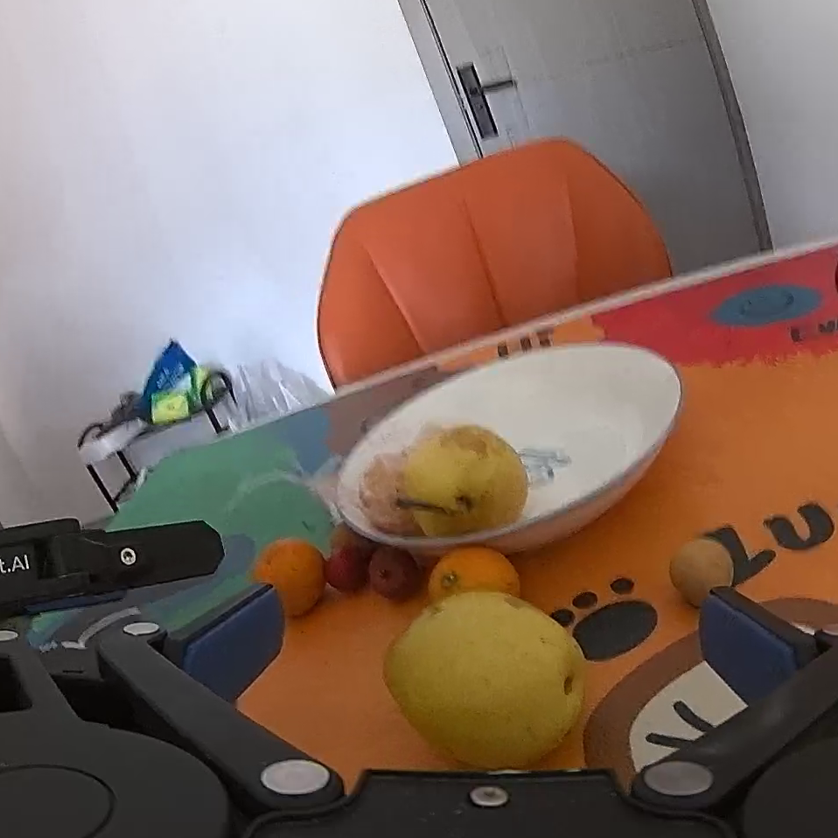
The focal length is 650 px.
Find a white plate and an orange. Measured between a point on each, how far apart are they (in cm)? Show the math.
White plate: at (589, 415), depth ≈ 40.5 cm
Orange: at (471, 569), depth ≈ 27.3 cm
Offset across the image ≈ 9.8 cm
Depth offset = 40.5 - 27.3 = 13.2 cm
Distance = sqrt(offset across the image^2 + depth offset^2) = sqrt(9.8^2 + 13.2^2) = 16.4 cm
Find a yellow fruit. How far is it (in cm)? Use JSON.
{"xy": [481, 675], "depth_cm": 19.2}
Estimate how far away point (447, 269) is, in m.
0.886
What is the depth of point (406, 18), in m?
1.655
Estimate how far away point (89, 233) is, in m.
1.911
